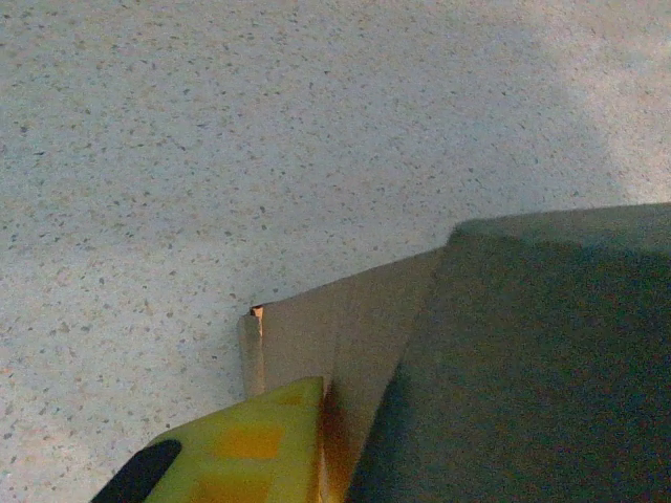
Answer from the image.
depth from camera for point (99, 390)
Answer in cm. 20.6
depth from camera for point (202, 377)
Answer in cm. 22.3
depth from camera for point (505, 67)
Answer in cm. 36.4
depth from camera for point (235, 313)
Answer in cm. 23.7
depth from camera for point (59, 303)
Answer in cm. 21.0
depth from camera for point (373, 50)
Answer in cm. 32.0
